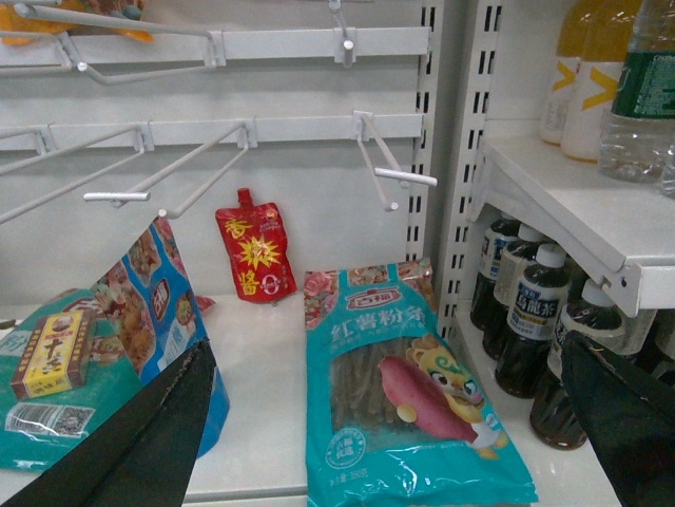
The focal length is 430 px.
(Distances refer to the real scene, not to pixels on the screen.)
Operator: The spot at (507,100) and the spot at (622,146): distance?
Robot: ~0.197 meters
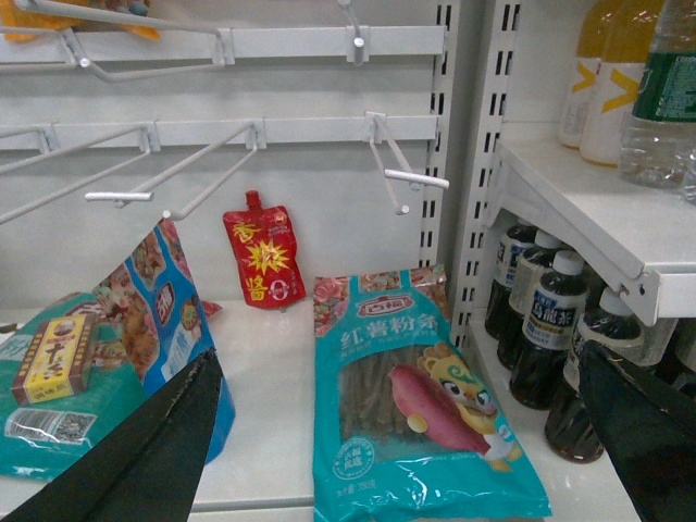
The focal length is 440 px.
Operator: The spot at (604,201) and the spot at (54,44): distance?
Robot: ~0.588 meters
